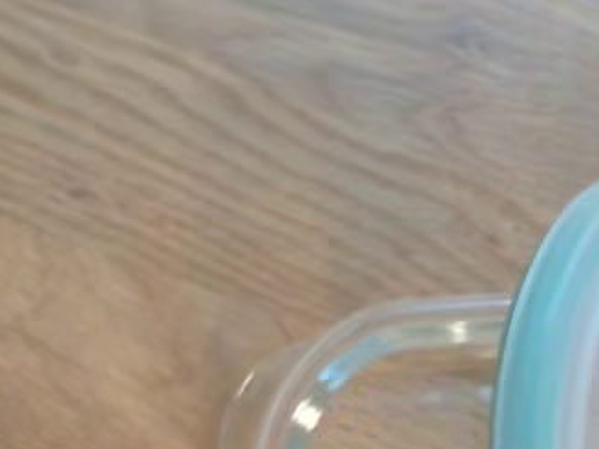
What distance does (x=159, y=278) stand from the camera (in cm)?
24.3

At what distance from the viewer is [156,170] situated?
24.3cm

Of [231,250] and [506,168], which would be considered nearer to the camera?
[231,250]

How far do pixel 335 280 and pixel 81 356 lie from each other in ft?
0.212

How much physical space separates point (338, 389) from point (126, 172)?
73 millimetres

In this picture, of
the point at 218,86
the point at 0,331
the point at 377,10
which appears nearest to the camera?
the point at 0,331

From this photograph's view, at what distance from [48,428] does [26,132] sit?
6.3cm

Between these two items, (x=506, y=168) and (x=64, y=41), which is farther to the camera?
(x=506, y=168)

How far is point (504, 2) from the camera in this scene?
0.949ft

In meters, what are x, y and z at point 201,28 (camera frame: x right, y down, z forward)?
(-0.022, -0.045, 0.249)

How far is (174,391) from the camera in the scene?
0.244 m

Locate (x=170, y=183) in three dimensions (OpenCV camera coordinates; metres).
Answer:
(-0.029, -0.009, 0.245)

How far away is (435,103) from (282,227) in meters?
0.054

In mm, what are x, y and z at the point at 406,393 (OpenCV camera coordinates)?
(26, 41, 272)

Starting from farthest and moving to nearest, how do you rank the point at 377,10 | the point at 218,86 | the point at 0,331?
the point at 377,10 > the point at 218,86 > the point at 0,331

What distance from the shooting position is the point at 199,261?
248 mm

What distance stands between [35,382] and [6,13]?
78 mm

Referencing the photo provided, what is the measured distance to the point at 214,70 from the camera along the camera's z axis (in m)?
0.250

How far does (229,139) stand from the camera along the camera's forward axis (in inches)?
9.90

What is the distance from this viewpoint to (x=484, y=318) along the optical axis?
28.3cm

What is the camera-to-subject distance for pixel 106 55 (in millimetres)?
238

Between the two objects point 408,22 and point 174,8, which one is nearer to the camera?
point 174,8

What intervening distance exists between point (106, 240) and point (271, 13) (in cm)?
6.7
